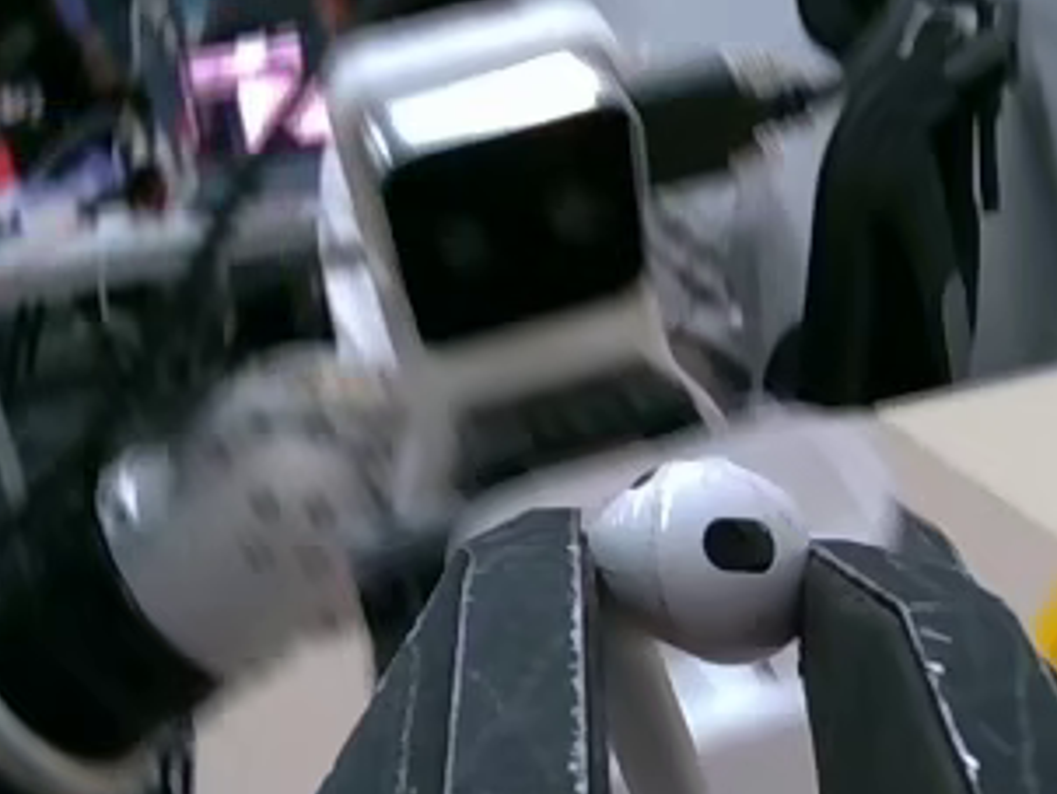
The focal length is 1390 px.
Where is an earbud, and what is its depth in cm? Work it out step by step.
Location: (705, 543)
Edges: (637, 485), (791, 638)
Size in pixels = √((791 − 637)² + (638 − 485)²) = 217 px
Actual size ≈ 1.6 cm
Depth = focal length × actual size ÷ size in pixels = 1390 × 1.6 ÷ 217 = 10.2 cm
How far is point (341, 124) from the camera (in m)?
0.209
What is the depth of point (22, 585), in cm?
30.0
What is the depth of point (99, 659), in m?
0.300
